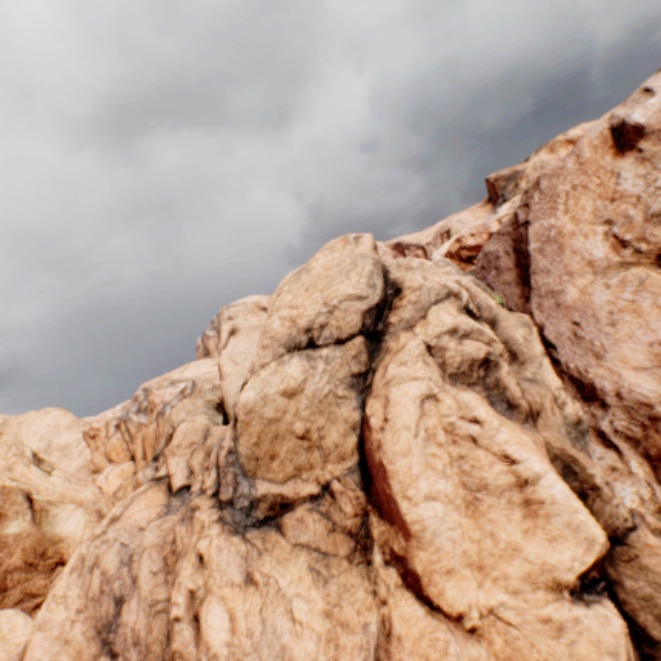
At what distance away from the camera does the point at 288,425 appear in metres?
7.59

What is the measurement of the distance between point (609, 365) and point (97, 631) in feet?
27.5

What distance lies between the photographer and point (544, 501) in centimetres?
484

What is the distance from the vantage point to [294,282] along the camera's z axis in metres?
8.63

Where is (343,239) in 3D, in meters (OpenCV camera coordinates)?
(0.23, -1.63, 8.68)

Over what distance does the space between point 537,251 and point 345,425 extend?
440 centimetres

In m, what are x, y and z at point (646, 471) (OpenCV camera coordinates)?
(4.09, 1.82, 6.51)

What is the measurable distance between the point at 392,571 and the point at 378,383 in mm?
2232

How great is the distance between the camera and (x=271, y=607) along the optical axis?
6.24 m

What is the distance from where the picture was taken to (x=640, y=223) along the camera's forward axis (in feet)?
24.3

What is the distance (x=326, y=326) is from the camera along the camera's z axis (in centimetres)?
755

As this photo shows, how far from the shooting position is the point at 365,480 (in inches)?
276

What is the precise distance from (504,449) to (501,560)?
1057mm

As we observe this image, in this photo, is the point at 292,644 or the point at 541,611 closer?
the point at 541,611

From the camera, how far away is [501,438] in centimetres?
528

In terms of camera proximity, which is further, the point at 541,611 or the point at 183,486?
the point at 183,486

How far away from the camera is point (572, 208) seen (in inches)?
321

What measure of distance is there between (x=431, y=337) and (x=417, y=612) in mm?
3169

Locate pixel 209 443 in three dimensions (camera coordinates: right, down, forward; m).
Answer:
(-2.20, 2.04, 9.00)

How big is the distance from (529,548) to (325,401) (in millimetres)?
3441

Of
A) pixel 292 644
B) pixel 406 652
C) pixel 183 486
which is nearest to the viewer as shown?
pixel 406 652

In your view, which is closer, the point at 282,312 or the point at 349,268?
the point at 349,268

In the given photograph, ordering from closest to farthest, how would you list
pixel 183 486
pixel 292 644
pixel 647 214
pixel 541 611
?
pixel 541 611 → pixel 292 644 → pixel 647 214 → pixel 183 486
